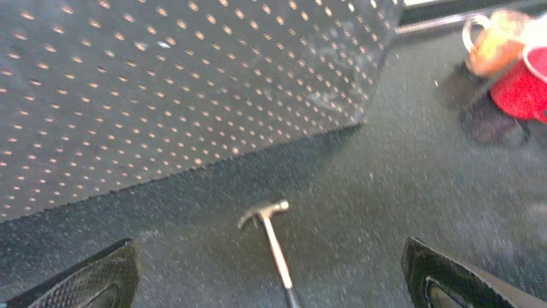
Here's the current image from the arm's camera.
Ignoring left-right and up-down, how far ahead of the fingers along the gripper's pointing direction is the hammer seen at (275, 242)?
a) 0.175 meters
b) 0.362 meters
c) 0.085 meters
a
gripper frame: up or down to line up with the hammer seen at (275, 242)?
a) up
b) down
b
